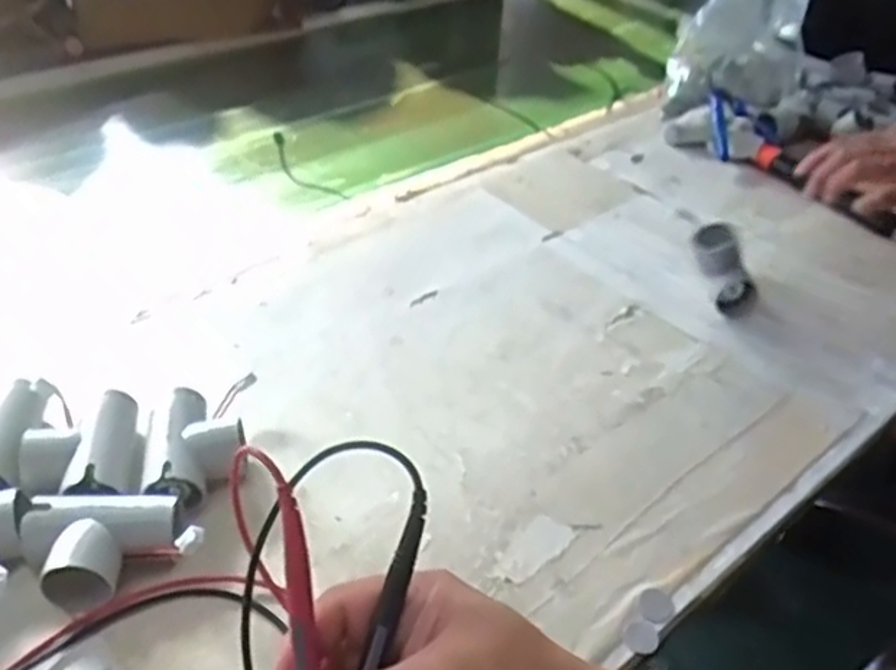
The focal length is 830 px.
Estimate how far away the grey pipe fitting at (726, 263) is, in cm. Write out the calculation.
Edge pixels: (707, 223), (739, 312)
Physical size ≈ 7.1 cm
Size in pixels = √((739 - 707)² + (312 - 223)²) = 95 px
Distance from the camera = focal length · physical size / size in pixels = 830 · 7.1 / 95 = 62.0 cm
